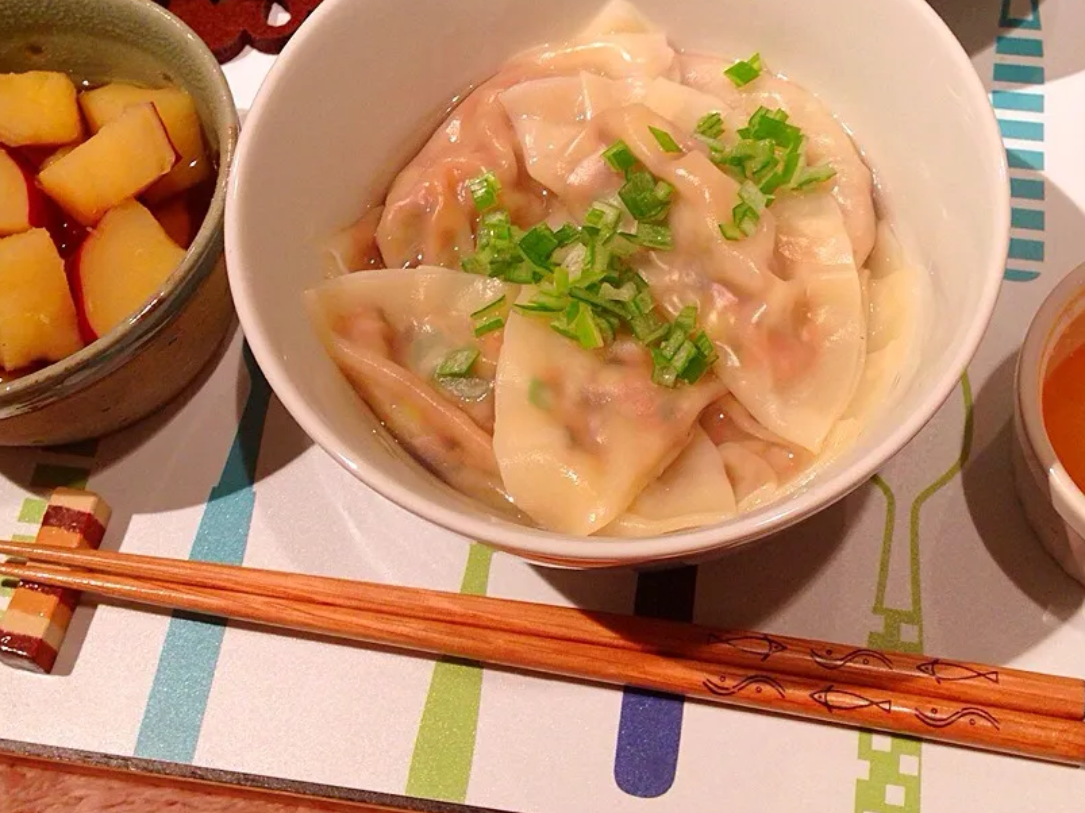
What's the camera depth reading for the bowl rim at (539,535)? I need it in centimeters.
28.8cm
